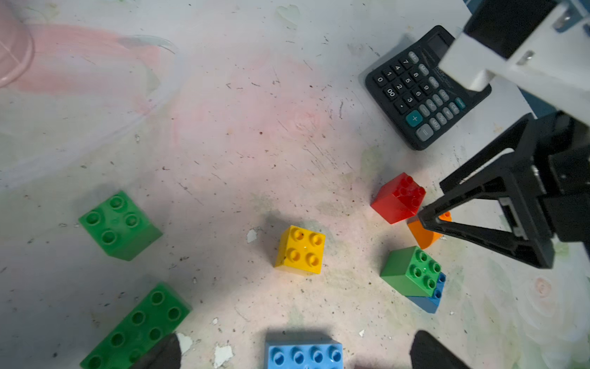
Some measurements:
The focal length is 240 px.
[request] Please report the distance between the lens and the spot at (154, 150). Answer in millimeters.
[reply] 225 millimeters.
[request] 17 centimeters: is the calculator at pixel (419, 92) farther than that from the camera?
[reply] Yes.
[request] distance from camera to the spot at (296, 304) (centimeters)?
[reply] 21.0 centimeters.
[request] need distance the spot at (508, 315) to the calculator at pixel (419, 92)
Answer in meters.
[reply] 0.277 meters.
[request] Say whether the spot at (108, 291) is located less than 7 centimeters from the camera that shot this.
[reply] No.
